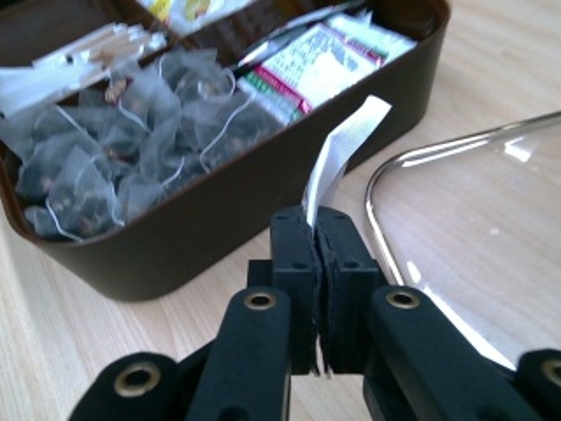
Estimate how far from the lens the surface at 530,86 is. I need it in mm. Number only.

254

Guess how far the surface at 220,53 is from the lens. I need it in mm. Number only.

265

The surface at 220,78: how much farther than the surface at 69,228? I need it in mm. Number only.

42

I need to know: is the surface at 509,93 over 200 mm from the camera?

Yes.

